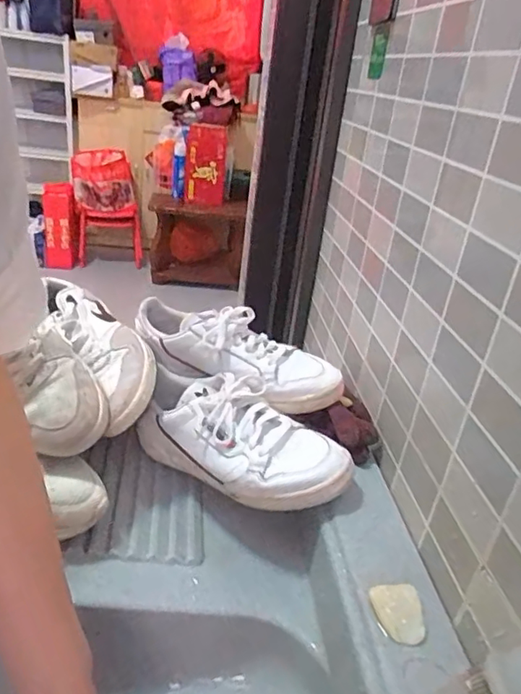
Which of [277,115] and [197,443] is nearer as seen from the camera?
[197,443]

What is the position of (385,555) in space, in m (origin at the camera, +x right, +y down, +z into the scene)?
(0.110, 0.185, 0.468)

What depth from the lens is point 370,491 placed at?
0.539 metres

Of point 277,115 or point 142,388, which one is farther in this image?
point 277,115

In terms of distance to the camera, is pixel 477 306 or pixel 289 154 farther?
pixel 289 154

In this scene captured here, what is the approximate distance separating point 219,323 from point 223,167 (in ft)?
6.705

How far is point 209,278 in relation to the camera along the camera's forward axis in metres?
2.616

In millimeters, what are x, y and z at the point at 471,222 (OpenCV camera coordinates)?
(163, -97, 408)

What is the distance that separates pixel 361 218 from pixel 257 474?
13.64 inches

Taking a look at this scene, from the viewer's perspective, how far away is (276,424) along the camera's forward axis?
1.786 feet

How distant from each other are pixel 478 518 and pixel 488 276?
0.584 feet

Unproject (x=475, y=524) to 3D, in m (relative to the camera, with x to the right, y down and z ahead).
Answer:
(0.159, 0.132, 0.394)

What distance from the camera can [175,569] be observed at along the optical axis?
1.655 feet

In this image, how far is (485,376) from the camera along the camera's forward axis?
38.8 centimetres

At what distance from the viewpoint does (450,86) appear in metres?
0.444

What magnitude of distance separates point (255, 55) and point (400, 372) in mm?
2496

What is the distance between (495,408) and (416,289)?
0.160 meters

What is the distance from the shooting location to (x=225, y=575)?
1.687 ft

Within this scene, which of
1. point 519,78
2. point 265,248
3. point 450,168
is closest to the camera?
point 519,78

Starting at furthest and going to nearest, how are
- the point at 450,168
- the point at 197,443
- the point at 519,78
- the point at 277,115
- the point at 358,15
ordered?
the point at 277,115 > the point at 358,15 > the point at 197,443 > the point at 450,168 > the point at 519,78

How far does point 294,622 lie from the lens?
0.476 m

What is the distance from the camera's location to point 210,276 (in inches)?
102.87

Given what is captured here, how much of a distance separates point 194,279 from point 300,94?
1.425 meters
